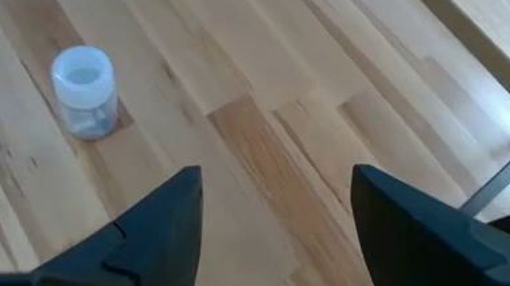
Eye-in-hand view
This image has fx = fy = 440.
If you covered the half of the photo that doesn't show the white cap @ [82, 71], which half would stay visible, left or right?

Left.

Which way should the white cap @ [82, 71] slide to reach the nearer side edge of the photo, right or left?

Left.

